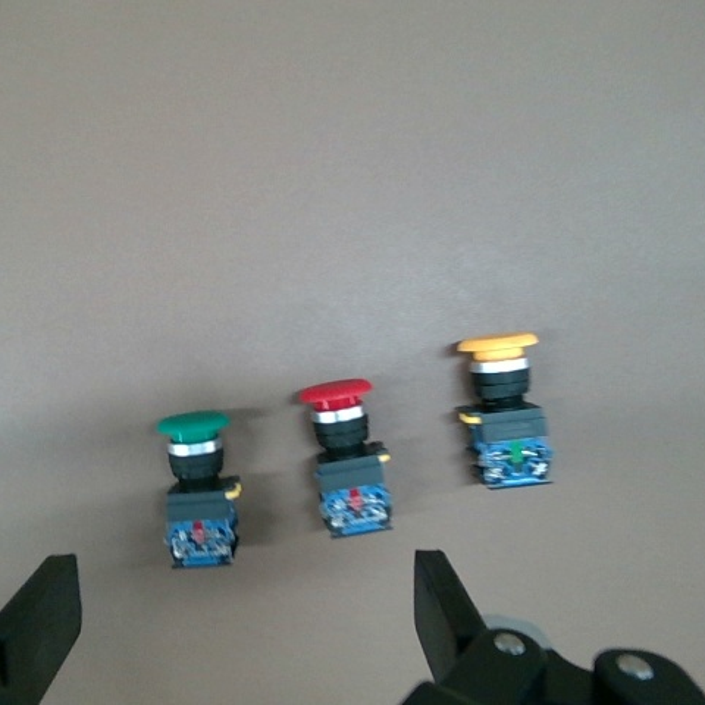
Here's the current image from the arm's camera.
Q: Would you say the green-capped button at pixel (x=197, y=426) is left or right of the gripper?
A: left
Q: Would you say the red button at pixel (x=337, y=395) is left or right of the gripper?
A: right
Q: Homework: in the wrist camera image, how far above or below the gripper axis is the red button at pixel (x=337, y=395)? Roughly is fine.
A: up: 25 mm
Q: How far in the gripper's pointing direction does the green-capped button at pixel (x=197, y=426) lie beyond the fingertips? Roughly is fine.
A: 128 mm
